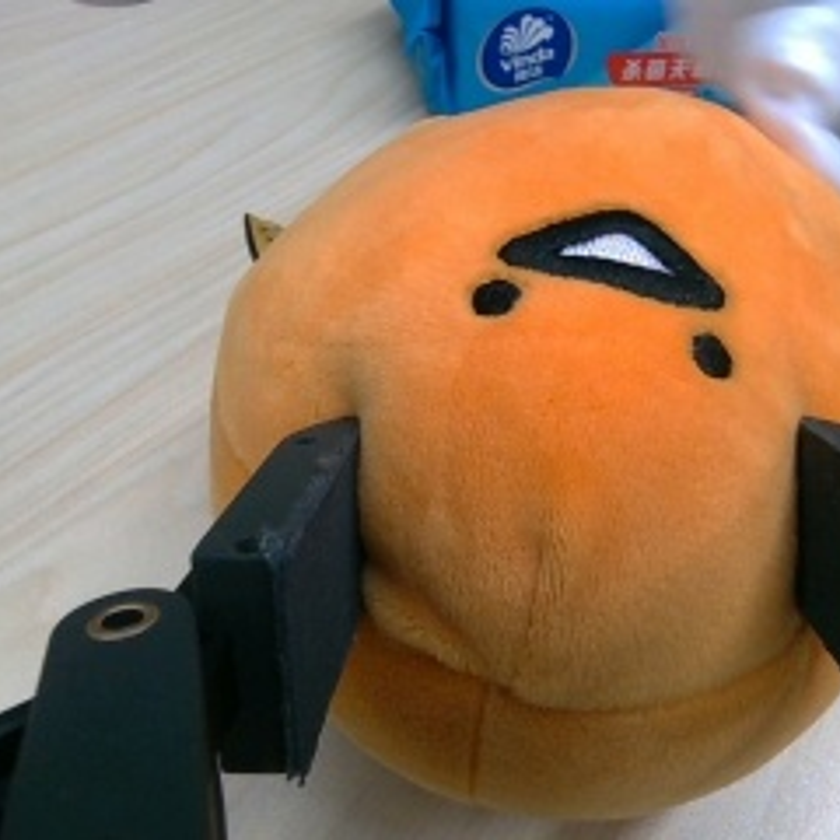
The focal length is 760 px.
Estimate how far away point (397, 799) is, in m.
0.14
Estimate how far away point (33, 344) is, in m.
0.21
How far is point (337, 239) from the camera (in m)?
0.10
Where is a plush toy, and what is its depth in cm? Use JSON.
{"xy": [575, 435], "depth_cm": 7.7}
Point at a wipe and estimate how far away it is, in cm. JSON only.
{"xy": [834, 89], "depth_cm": 12.6}
